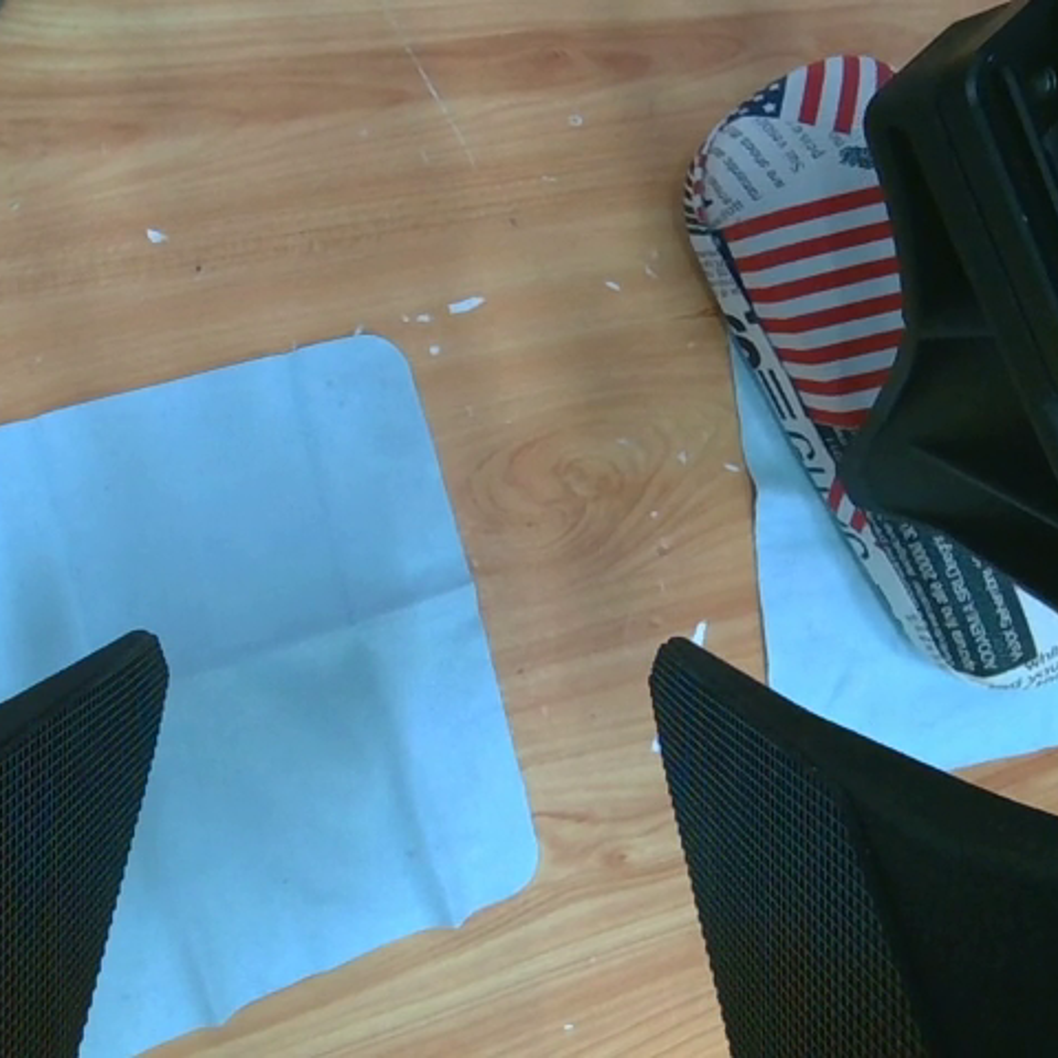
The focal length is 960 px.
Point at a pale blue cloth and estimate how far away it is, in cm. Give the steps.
Location: (212, 508)
Edge pixels: (68, 409), (242, 1005)
Apparent size = sqrt((242 - 68)^2 + (1005 - 409)^2) = 621 px
Real size: about 13.3 cm
Distance = focal length * real size / apparent size = 960 * 13.3 / 621 = 20.6 cm
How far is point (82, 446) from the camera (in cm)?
19.8
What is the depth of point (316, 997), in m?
0.210
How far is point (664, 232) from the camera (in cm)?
23.4
